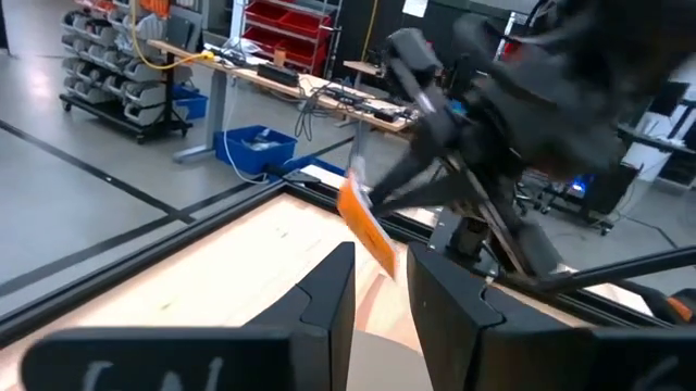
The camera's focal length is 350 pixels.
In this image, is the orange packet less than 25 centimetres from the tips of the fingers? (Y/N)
Y

